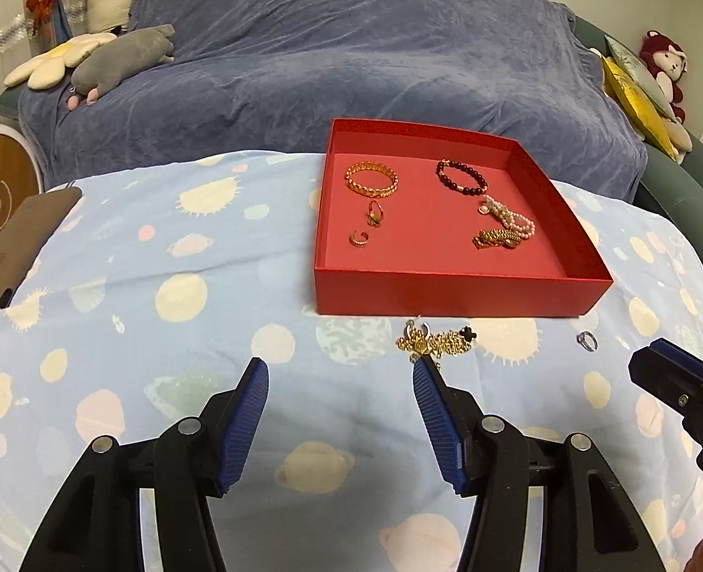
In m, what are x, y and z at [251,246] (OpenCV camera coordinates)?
(-0.085, -0.033, 0.258)

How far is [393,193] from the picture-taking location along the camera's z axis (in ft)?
1.05

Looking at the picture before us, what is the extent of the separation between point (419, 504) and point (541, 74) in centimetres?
133.0

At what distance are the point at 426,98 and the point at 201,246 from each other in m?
0.68

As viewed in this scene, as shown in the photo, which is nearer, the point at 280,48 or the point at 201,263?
the point at 201,263

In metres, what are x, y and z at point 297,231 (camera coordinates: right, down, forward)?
(-0.048, -0.048, 0.274)

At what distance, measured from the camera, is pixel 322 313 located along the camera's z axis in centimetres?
21.8

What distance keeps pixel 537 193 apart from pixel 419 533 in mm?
344

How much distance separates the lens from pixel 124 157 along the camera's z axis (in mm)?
686

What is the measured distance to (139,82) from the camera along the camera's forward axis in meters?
0.66

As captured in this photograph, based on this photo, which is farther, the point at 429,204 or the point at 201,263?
the point at 429,204

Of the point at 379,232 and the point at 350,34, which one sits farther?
the point at 350,34

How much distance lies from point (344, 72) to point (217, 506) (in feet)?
2.77

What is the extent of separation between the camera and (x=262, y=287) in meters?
0.23

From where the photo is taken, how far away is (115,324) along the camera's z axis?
198mm

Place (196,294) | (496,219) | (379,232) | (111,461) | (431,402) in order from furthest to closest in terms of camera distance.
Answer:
(496,219), (379,232), (196,294), (431,402), (111,461)

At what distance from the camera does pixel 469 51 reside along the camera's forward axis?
0.84 metres

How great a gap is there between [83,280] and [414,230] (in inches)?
12.65

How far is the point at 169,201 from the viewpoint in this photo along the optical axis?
0.960ft

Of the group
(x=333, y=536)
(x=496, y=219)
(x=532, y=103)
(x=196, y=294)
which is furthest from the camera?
(x=532, y=103)

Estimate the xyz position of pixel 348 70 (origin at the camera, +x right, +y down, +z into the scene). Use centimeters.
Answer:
(-0.3, -54.5, 66.3)

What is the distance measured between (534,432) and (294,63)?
0.92 m

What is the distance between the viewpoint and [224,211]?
0.29m
